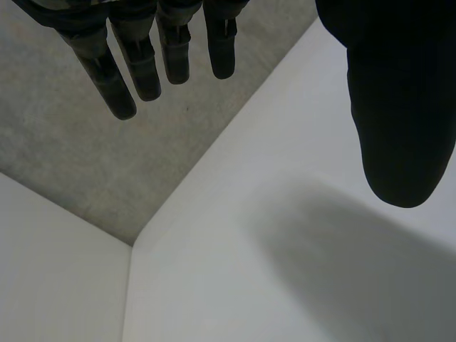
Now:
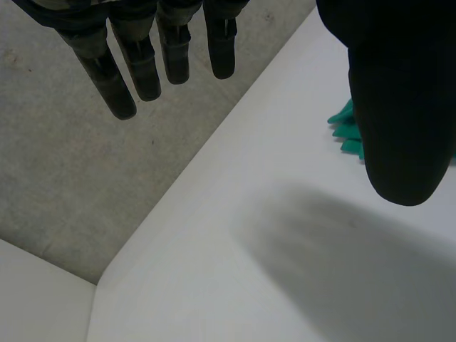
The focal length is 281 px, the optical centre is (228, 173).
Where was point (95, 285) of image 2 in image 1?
[131, 246]
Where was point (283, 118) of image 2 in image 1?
[328, 82]
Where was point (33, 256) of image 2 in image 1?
[75, 216]
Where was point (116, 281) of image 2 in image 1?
[152, 243]
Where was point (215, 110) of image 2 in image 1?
[251, 76]
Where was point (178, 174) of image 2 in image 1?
[211, 142]
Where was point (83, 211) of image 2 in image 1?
[120, 176]
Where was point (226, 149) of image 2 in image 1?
[264, 116]
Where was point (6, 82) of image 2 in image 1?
[47, 45]
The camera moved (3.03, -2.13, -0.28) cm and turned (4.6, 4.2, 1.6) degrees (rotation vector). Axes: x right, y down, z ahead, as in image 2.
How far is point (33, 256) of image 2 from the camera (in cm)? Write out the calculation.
Match in image 1: (75, 216)
Lens distortion: small
Without the rotation = (75, 216) rotated by (-4.6, -4.2, -1.6) degrees = (46, 247)
Shift in x = 46 − 33 = 13 px
Pixels from centre = 46 − 228 = -182 px
Depth = (focal length × move right − pixels from centre × move ahead) ÷ shift = (281 × 3.03 − (-182) × (-0.28)) ÷ 13 = (851.43 − 50.96) ÷ 13 = 800.47 ÷ 13 = 61.6 cm
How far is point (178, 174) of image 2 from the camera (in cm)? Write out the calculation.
Match in image 1: (211, 142)
Lens distortion: small
Without the rotation = (211, 142) rotated by (-4.6, -4.2, -1.6) degrees = (190, 165)
Shift in x = 190 − 178 = 12 px
Pixels from centre = 190 − 228 = -38 px
Depth = (focal length × move right − pixels from centre × move ahead) ÷ shift = (281 × 3.03 − (-38) × (-0.28)) ÷ 12 = (851.43 − 10.64) ÷ 12 = 840.79 ÷ 12 = 70.1 cm
